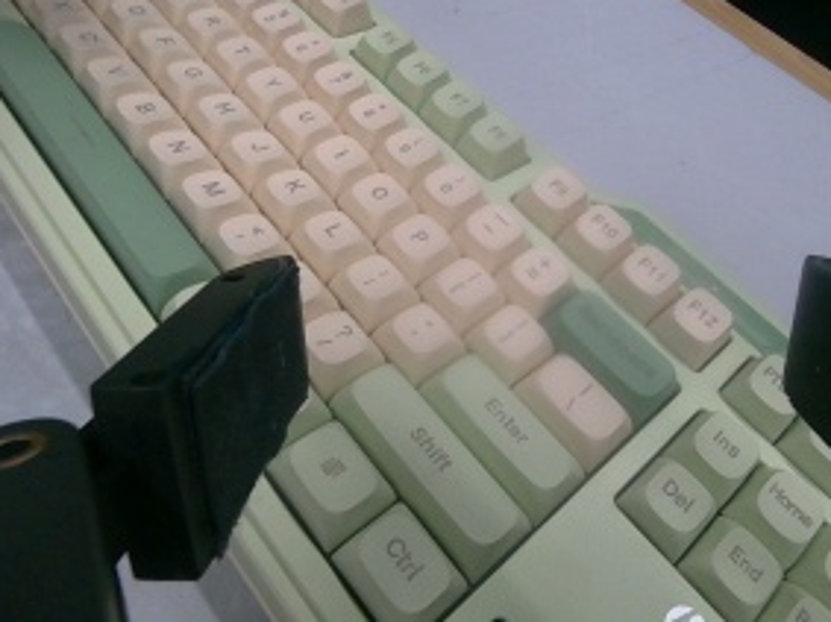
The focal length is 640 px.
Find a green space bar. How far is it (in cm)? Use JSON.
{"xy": [157, 250], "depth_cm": 15.5}
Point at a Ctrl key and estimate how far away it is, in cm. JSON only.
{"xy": [403, 576], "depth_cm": 12.2}
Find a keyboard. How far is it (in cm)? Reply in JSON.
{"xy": [553, 465], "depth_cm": 14.3}
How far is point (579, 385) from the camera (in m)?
0.16
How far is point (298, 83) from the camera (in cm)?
20.4
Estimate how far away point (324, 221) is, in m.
0.17
